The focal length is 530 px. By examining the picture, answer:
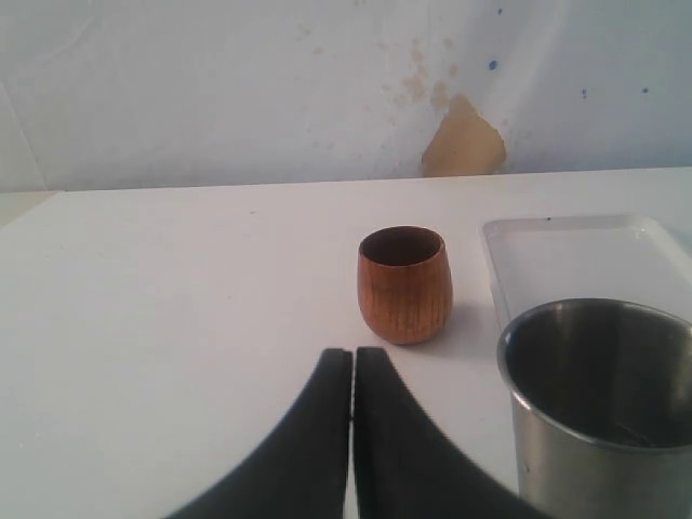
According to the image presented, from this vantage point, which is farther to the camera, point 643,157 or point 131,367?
point 643,157

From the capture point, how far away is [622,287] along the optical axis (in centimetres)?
45.3

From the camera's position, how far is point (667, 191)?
1.998 feet

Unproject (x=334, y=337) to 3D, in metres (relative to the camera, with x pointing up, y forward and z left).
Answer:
(-0.084, 0.435, 0.008)

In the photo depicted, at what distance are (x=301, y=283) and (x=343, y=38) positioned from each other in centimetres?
34.8

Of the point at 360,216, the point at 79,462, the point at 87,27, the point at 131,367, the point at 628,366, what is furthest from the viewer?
the point at 87,27

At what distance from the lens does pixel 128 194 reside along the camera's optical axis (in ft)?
2.596

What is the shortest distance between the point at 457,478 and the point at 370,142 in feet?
2.284

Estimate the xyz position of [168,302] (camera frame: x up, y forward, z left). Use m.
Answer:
(-0.063, 0.509, 0.167)

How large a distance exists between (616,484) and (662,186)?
52.7cm

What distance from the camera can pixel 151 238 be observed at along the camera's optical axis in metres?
0.642

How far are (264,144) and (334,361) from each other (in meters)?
0.692

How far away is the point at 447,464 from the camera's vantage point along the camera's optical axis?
2.83 inches

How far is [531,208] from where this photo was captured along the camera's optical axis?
612 millimetres

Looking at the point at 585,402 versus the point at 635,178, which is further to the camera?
the point at 635,178

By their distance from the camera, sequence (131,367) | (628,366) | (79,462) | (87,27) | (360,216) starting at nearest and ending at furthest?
1. (628,366)
2. (79,462)
3. (131,367)
4. (360,216)
5. (87,27)

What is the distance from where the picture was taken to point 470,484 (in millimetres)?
67

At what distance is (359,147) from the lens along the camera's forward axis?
752 millimetres

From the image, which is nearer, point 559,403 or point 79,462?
point 559,403

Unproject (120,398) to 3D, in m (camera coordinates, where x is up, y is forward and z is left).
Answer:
(-0.121, 0.398, 0.166)

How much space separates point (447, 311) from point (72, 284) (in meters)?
0.393

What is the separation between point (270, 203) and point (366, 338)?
0.320 metres

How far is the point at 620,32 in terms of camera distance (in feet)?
2.080
